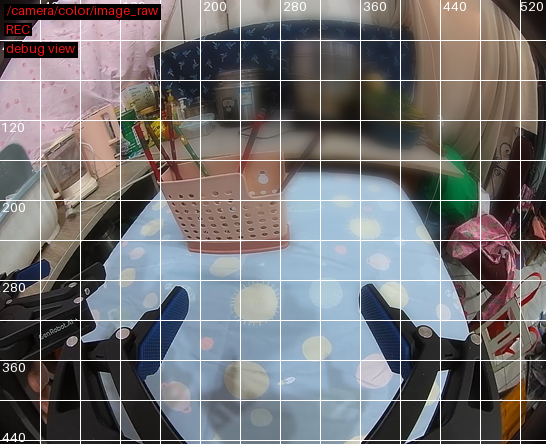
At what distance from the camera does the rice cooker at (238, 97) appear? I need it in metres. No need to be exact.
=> 0.73
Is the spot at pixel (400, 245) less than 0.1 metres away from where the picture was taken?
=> nope
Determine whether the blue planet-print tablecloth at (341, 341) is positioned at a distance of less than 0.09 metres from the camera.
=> nope
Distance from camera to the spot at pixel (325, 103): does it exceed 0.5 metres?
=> yep
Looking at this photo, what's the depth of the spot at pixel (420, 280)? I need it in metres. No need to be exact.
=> 0.27
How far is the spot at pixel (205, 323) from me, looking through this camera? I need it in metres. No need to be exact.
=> 0.26
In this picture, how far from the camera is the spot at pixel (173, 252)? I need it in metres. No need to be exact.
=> 0.37
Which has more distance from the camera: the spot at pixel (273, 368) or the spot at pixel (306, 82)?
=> spot at pixel (306, 82)
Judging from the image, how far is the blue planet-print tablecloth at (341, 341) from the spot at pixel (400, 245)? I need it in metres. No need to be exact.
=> 0.21
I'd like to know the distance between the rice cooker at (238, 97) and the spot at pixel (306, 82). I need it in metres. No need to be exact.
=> 0.29
